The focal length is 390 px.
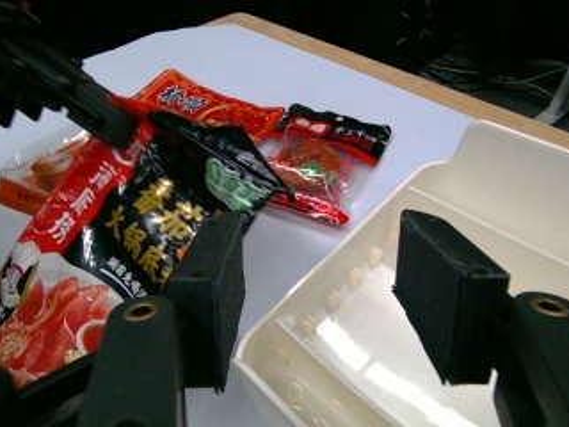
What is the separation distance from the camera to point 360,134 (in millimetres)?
397

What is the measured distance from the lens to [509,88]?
5.567 ft

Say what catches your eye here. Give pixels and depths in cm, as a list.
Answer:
- pouch (116, 241): 22.1 cm
- tray (534, 221): 26.6 cm

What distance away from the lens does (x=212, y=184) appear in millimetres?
214

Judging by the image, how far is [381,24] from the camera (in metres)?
1.575

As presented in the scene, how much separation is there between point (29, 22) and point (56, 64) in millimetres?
38

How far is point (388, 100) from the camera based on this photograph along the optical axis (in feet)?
1.501

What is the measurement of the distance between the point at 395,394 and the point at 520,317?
0.190 meters

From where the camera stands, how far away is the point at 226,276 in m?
0.077

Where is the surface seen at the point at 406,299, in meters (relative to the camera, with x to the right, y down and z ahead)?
(0.030, 0.021, 0.093)

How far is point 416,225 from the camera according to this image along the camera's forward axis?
89 millimetres

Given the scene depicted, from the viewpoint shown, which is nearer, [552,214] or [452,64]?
[552,214]

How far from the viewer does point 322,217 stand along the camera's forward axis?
320mm

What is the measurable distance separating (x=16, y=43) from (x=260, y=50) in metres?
0.380

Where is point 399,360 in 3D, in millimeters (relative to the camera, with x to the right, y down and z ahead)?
(73, 93, 243)

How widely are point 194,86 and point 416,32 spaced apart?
1545 mm

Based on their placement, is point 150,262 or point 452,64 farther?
point 452,64

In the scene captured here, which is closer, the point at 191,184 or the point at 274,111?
the point at 191,184
